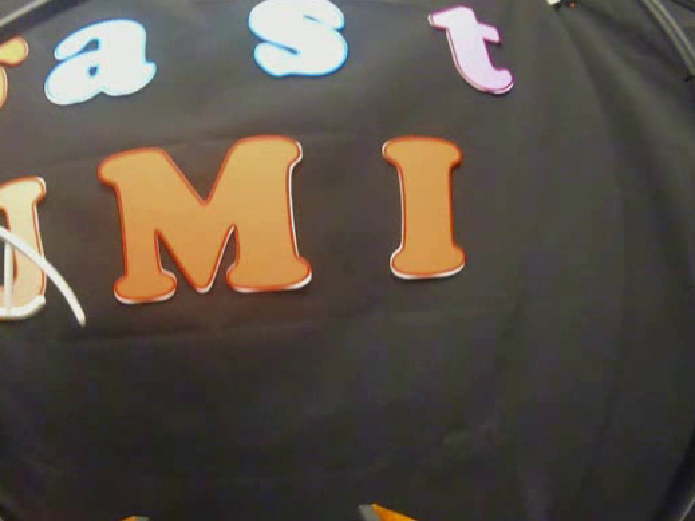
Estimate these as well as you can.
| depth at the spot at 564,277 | 98.7 cm |
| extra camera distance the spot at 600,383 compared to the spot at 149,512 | 26.6 cm |
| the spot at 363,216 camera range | 83.7 cm |
